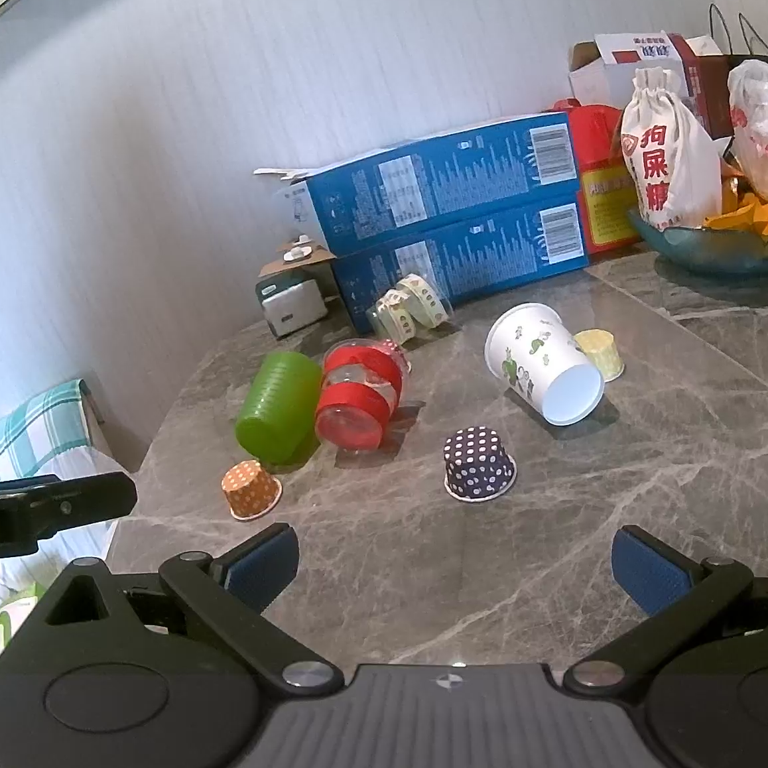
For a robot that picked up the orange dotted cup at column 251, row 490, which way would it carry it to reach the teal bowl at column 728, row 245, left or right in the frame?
right

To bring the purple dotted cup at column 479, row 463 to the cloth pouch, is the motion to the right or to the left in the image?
right

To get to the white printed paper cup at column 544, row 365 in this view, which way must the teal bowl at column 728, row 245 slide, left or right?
left

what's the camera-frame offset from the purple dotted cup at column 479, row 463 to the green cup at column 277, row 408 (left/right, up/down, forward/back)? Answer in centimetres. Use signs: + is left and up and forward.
[+16, +3, +9]

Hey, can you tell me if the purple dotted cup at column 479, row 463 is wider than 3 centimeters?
yes

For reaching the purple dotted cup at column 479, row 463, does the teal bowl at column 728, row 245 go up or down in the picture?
down

